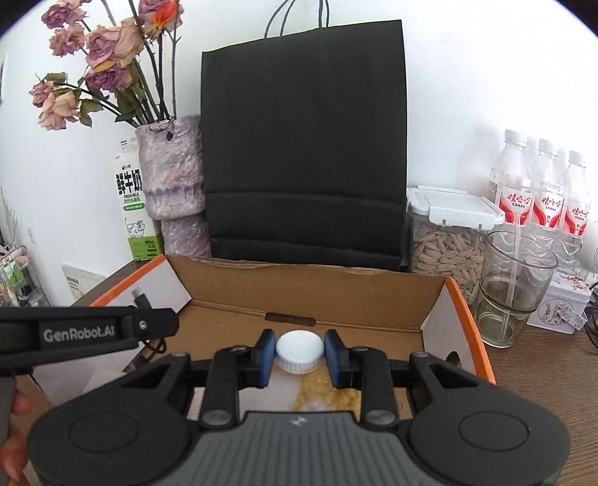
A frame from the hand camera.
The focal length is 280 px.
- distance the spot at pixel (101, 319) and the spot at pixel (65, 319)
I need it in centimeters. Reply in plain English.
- The segment joining the spot at pixel (101, 319) and the spot at pixel (65, 319) has a length of 1.6 centimetres.
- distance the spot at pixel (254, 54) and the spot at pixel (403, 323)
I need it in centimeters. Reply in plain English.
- The segment joining the spot at pixel (254, 54) and the spot at pixel (403, 323) has a length of 35.0 centimetres.
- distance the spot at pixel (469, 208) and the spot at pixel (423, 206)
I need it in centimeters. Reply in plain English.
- The segment joining the spot at pixel (469, 208) and the spot at pixel (423, 206) has a length of 5.6 centimetres.
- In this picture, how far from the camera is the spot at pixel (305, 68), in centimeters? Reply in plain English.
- Along the camera's viewing axis, the spot at pixel (305, 68) is 24.2 centimetres out.
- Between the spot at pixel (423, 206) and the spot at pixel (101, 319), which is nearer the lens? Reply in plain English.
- Between the spot at pixel (101, 319) and the spot at pixel (423, 206), the lens is nearest to the spot at pixel (101, 319).
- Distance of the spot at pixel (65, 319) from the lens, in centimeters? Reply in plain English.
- The spot at pixel (65, 319) lies at roughly 7.7 centimetres from the camera.
